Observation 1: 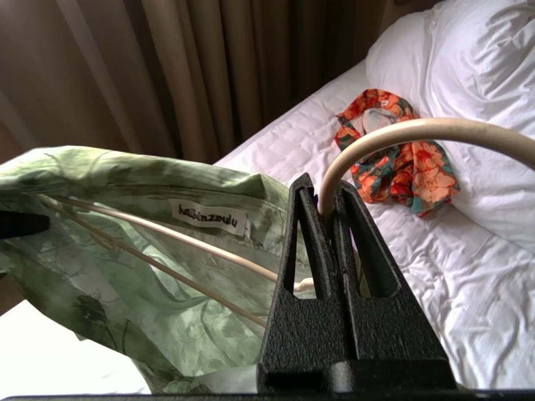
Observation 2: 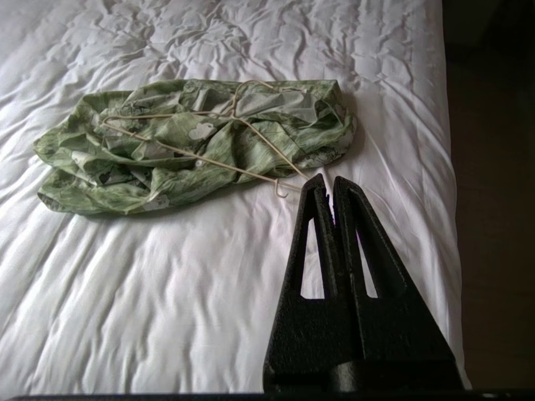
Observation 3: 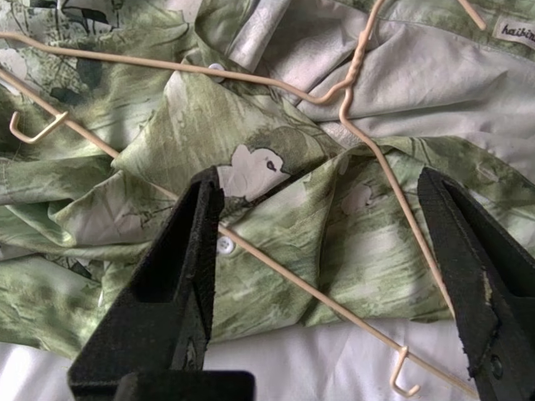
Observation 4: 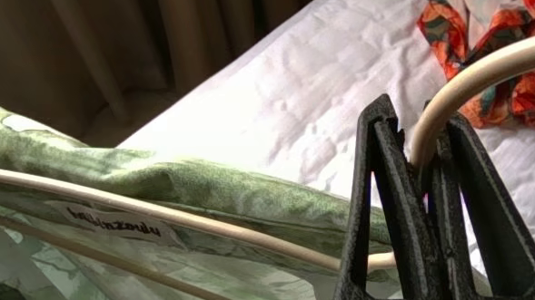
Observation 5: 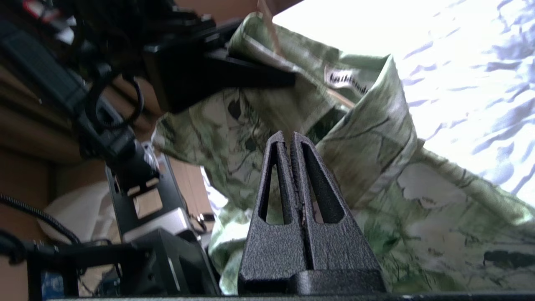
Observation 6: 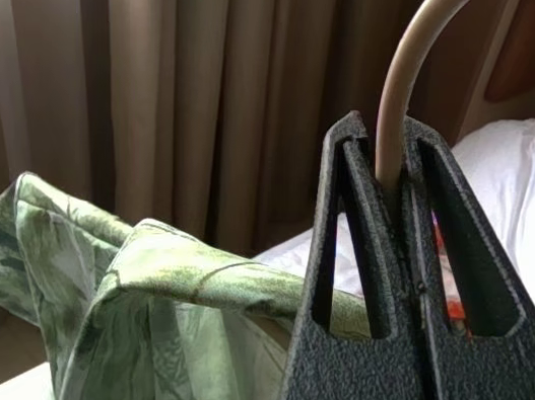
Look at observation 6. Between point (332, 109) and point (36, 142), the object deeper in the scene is point (332, 109).
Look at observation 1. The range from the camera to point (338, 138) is 104.0 centimeters.
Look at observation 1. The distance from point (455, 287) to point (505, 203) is 22.8 centimeters.
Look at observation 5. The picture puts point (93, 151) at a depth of 52.8 centimeters.
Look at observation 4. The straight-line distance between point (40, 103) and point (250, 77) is 110.4 centimeters.
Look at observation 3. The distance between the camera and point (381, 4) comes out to 25.9 centimeters.
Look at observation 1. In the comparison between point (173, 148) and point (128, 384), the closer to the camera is point (128, 384).
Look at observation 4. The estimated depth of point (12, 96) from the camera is 182.2 centimeters.
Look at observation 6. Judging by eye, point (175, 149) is 186.3 centimeters from the camera.
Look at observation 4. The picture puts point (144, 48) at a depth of 189.6 centimeters.
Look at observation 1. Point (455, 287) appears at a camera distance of 74.9 centimeters.
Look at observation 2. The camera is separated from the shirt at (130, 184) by 62.0 centimeters.
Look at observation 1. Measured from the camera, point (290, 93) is 200.8 centimeters away.
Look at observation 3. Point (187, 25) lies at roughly 25.7 centimeters from the camera.
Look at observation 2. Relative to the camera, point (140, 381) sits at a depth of 47.5 centimeters.
